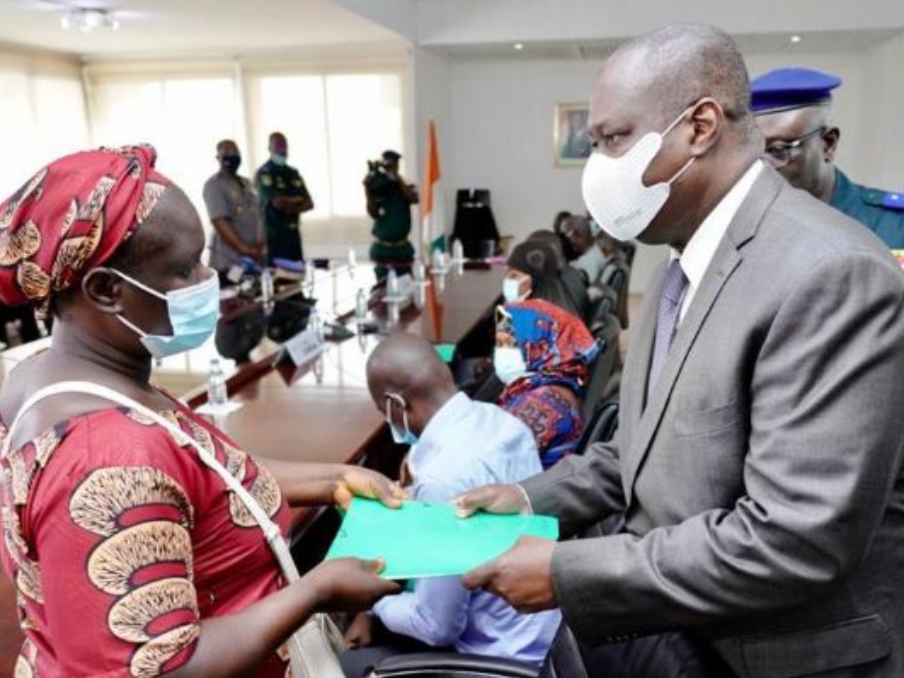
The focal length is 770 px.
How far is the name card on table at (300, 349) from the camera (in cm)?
323.4
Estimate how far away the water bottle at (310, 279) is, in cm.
563.7
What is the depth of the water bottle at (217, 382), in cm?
256.6
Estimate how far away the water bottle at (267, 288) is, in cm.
464.8
